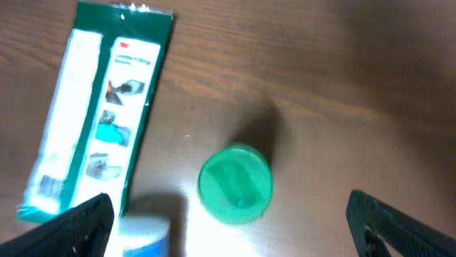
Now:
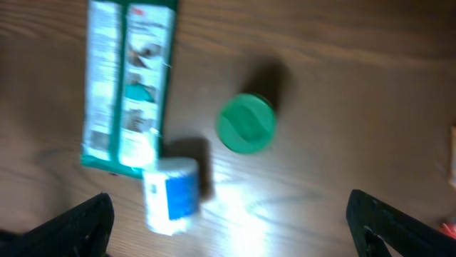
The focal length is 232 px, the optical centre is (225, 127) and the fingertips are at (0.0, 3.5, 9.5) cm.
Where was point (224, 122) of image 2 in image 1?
[209, 179]
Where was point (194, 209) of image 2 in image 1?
out of view
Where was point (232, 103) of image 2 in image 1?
[221, 156]
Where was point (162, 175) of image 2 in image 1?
[123, 243]
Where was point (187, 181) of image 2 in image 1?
[152, 251]
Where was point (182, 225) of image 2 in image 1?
out of view
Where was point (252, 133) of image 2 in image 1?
[242, 197]
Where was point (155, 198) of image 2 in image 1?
out of view
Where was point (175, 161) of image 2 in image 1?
[142, 222]
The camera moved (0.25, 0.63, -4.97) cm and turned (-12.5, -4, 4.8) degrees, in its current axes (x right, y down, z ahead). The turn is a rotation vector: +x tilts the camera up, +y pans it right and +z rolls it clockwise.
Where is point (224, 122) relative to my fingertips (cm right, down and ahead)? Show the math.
Same point in image 1: (209, 179)
Lens distortion: small
Without the rotation = (209, 179) rotated by (12.5, 4, -4.8) degrees = (228, 128)
Parallax in y = 128 - 122 = 6 px, too small to triangulate
Estimated depth ~ 25.5 cm
Right of the camera = (x - centre x) * depth / focal length = (224 - 225) * 25.5 / 232 = -0.1 cm
Down from the camera = (y - centre y) * depth / focal length = (122 - 127) * 25.5 / 232 = -0.5 cm
Offset = (right, down, depth) - fingertips = (-0.1, -0.5, 25.5) - (0.0, 3.5, 9.5) = (-0.1, -4.0, 16.0) cm
Between the fingers? no
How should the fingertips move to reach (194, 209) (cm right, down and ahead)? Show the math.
Same point in image 1: out of view, so can't triangulate
Estimated depth ~ 31.5 cm
Right of the camera = (x - centre x) * depth / focal length = (194 - 225) * 31.5 / 232 = -4.2 cm
Down from the camera = (y - centre y) * depth / focal length = (209 - 127) * 31.5 / 232 = 11.1 cm
Offset = (right, down, depth) - fingertips = (-4.2, 11.1, 31.5) - (0.0, 3.5, 9.5) = (-4.2, 7.6, 22.0) cm
Between the fingers? no
